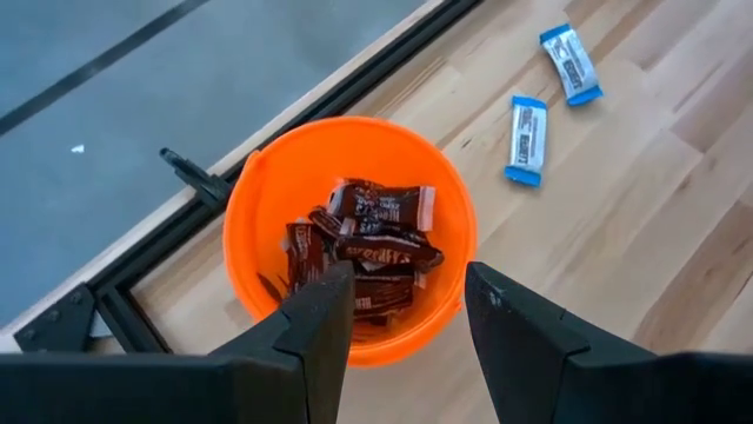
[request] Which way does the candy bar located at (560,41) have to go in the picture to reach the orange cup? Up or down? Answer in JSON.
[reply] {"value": "down"}
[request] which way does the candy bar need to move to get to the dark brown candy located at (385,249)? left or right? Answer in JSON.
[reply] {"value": "left"}
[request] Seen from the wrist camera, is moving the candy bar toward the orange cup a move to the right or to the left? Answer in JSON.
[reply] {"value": "left"}
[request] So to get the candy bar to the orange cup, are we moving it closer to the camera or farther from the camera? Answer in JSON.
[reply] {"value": "closer"}
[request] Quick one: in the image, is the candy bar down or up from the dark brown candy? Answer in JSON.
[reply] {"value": "up"}
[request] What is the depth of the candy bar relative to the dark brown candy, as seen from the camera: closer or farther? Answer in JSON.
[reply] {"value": "farther"}
